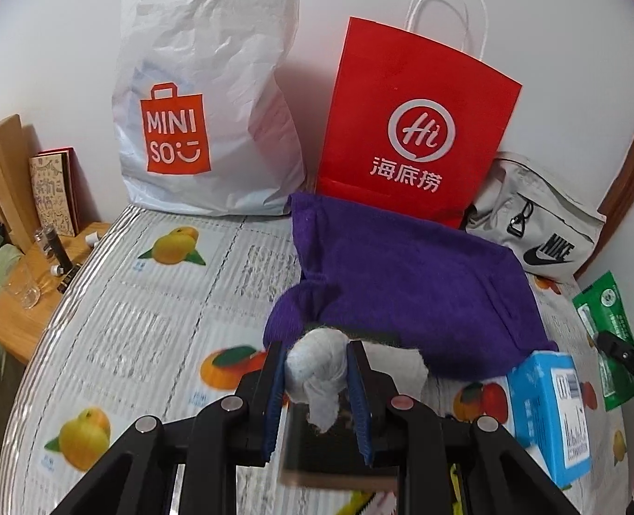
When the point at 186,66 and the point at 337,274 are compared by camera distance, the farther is the point at 337,274.
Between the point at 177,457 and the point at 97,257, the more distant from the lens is the point at 97,257.
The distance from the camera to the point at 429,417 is 0.064 metres.
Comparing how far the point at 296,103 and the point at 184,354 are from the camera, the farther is the point at 296,103.
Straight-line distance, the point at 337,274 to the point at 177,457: 0.275 metres.
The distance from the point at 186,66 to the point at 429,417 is 0.299 metres.
